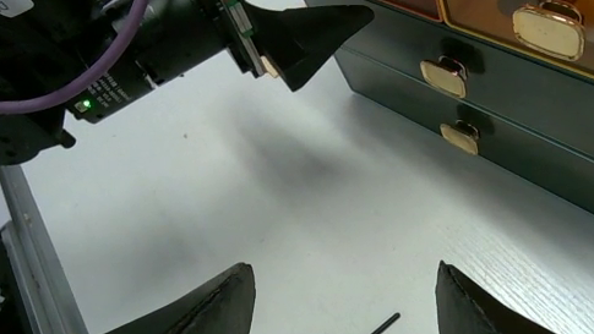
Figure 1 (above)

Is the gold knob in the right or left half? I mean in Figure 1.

right

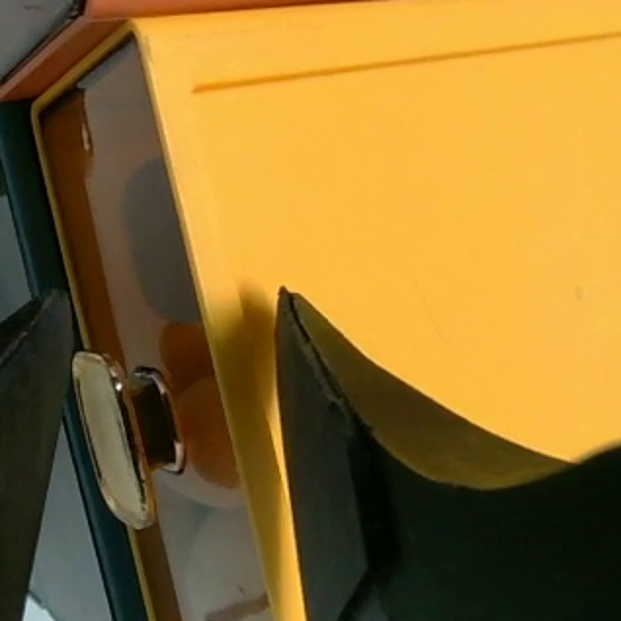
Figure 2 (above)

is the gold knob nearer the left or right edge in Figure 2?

left

